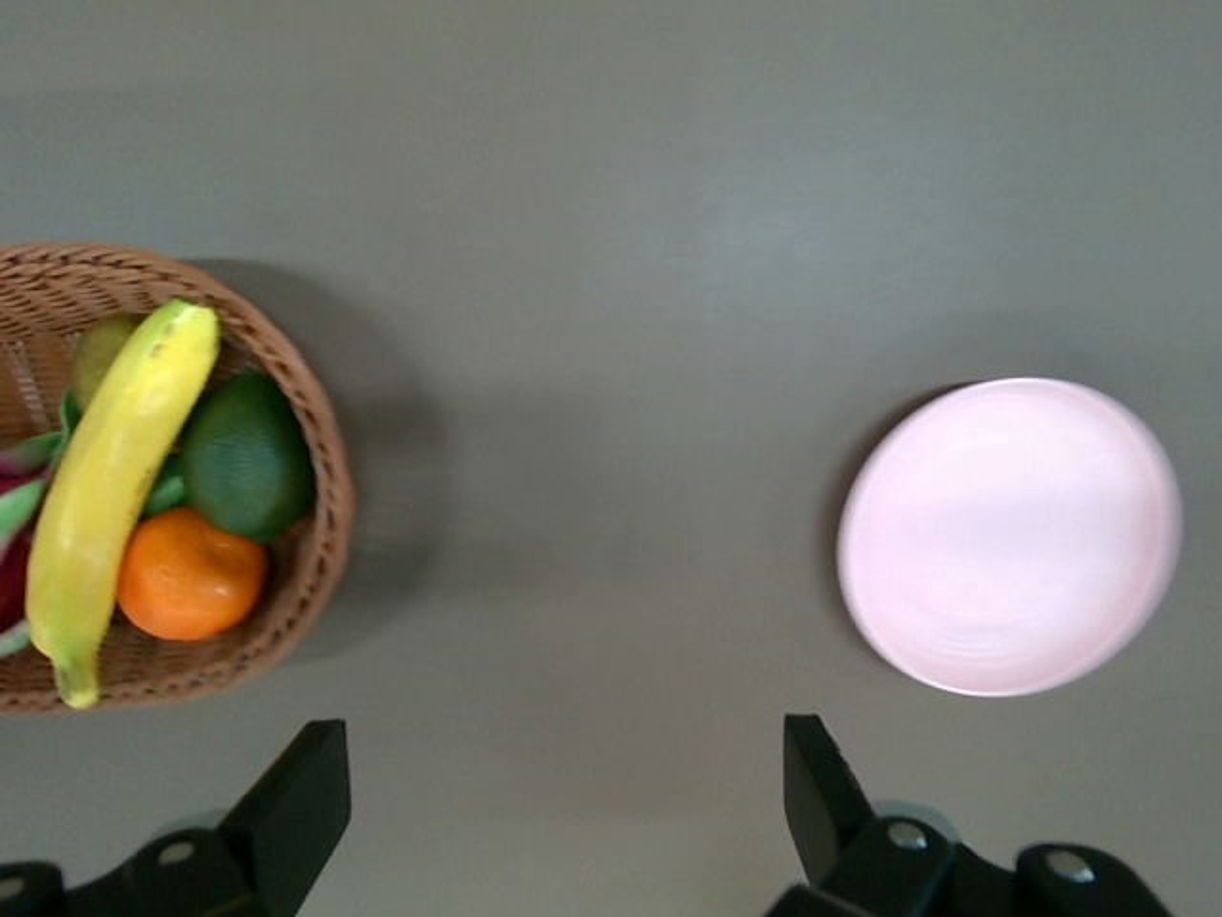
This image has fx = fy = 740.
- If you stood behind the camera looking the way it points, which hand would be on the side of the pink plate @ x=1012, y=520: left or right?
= right
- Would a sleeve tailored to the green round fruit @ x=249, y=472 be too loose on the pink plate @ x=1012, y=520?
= no
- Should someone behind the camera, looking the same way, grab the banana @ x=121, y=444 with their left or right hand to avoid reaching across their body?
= left
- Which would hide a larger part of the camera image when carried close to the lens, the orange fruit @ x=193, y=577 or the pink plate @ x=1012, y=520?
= the pink plate
